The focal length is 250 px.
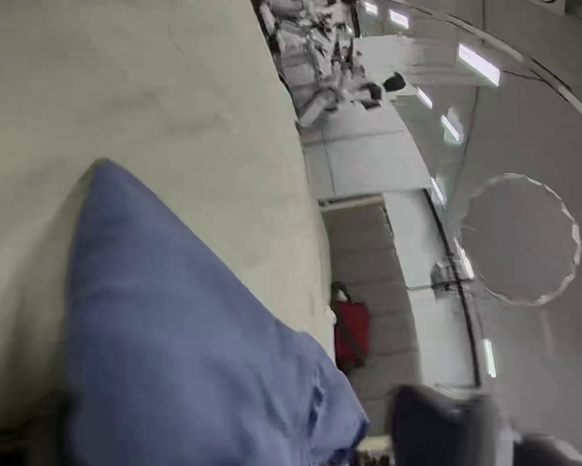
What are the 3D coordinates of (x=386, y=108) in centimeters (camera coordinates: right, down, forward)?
(149.1, -196.8, 354.0)

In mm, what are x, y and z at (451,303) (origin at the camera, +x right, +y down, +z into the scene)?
(4594, 1828, 6108)

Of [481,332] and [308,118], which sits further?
[481,332]

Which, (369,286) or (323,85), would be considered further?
(323,85)

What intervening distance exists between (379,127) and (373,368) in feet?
11.069

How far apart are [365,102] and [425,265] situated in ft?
18.083

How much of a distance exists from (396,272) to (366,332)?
34.0cm

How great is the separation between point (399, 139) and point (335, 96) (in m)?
1.354

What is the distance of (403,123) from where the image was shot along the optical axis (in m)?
3.317

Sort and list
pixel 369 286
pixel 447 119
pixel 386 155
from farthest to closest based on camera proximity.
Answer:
pixel 447 119
pixel 386 155
pixel 369 286

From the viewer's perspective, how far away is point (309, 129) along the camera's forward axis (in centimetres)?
363.6

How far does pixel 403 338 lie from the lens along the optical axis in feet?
2.920

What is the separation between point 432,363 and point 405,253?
312.6 cm

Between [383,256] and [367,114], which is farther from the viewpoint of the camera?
[367,114]

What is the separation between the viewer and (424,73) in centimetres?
478.5

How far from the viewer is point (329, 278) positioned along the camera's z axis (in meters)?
1.007

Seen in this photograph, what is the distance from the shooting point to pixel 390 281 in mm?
1061

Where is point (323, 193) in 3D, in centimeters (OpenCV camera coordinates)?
(38.6, -48.1, 303.1)

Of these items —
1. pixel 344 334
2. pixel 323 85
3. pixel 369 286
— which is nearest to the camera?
pixel 344 334

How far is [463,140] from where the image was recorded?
251.89 inches

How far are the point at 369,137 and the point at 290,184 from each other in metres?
3.226

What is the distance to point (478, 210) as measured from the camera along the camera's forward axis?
4.492ft

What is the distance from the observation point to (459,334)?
5595 millimetres
